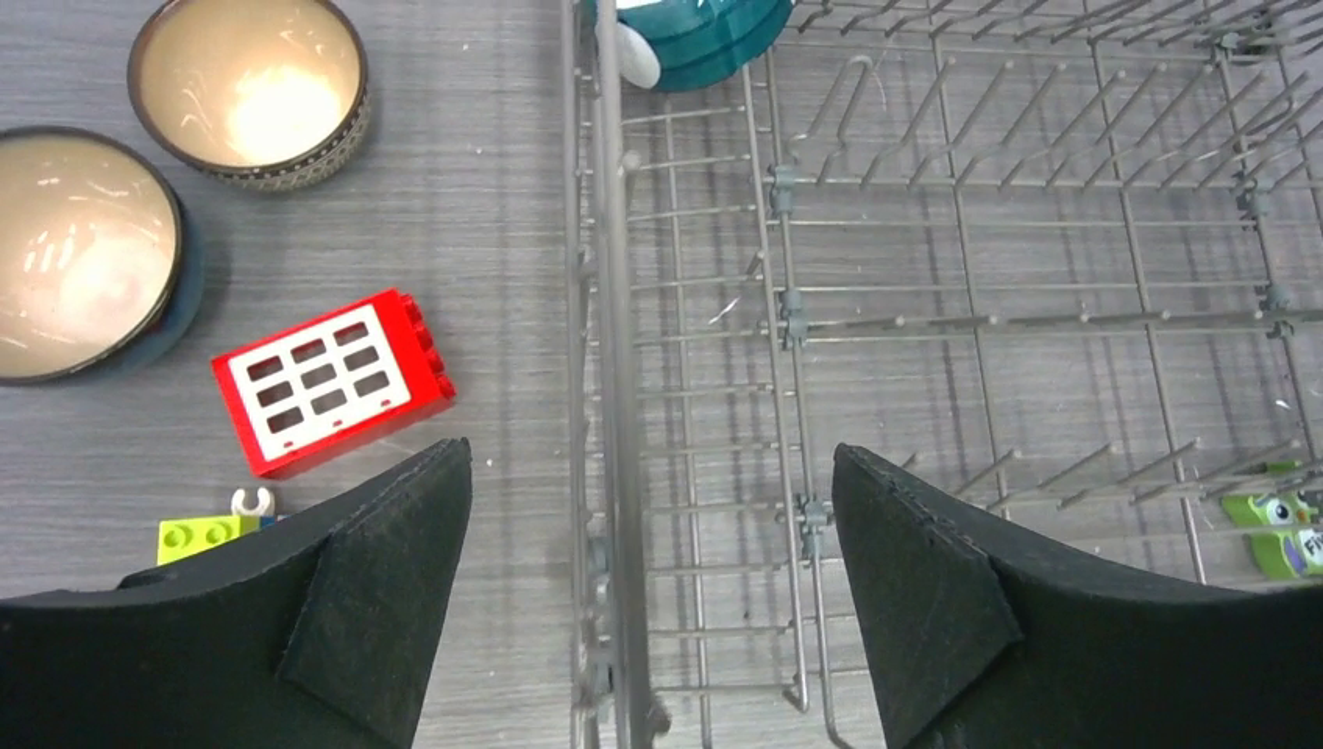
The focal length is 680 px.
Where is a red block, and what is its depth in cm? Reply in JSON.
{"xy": [333, 383], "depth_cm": 33.2}
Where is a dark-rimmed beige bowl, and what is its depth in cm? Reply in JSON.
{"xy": [245, 66], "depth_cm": 36.2}
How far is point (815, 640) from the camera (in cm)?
36.3
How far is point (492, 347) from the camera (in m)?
0.379
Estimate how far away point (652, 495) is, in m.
0.371
